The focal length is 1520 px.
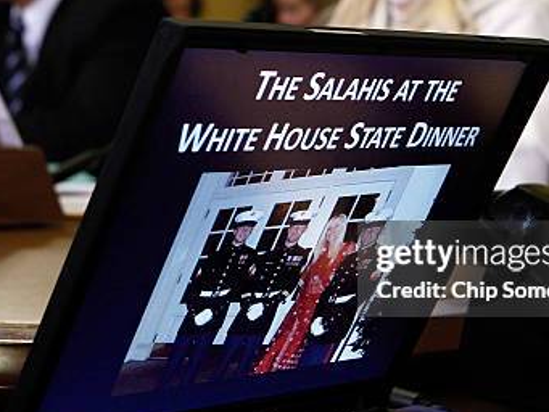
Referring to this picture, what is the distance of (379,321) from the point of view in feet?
3.37

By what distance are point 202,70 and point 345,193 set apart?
176 mm

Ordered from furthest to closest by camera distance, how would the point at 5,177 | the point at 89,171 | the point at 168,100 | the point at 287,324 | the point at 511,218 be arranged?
1. the point at 89,171
2. the point at 5,177
3. the point at 511,218
4. the point at 287,324
5. the point at 168,100

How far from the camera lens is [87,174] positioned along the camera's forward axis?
7.53 ft

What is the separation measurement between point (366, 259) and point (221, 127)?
185mm

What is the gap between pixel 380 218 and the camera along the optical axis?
0.98 m

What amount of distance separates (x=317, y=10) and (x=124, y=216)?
3.84m

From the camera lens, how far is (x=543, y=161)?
2356 mm

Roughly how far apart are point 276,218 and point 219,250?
4 cm

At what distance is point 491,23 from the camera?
2539 millimetres

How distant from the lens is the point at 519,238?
3.71 ft

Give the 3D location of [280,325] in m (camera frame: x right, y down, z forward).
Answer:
(0.00, 0.07, 0.95)

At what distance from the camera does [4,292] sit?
1.26m

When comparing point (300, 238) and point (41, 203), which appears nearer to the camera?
point (300, 238)

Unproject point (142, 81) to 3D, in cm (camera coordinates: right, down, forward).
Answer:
(-7, -6, 78)

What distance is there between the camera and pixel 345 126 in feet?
3.00

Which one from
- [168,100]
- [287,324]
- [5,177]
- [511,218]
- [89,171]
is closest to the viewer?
[168,100]

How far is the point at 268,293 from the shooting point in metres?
0.92

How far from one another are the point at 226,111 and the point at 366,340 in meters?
0.25

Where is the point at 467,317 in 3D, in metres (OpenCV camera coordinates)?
(0.15, 0.09, 1.17)

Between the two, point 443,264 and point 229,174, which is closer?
point 229,174

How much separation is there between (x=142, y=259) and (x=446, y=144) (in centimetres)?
25

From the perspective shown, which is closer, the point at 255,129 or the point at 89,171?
the point at 255,129
